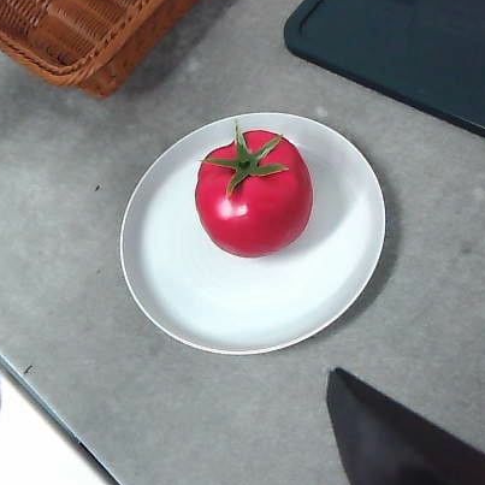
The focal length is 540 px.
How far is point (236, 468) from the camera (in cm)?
33.8
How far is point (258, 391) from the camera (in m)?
0.351
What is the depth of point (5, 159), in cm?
50.9
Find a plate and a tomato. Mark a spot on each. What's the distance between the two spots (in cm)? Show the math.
Plate: at (214, 300), depth ≈ 38.2 cm
Tomato: at (254, 183), depth ≈ 33.9 cm
Difference across the image ≈ 7.9 cm
Depth difference = 38.2 - 33.9 = 4.3 cm
Straight-line distance = sqrt(difference across the image^2 + depth difference^2) = sqrt(7.9^2 + 4.3^2) = 9.0 cm
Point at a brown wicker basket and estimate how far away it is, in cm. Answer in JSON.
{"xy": [75, 35], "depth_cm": 52.8}
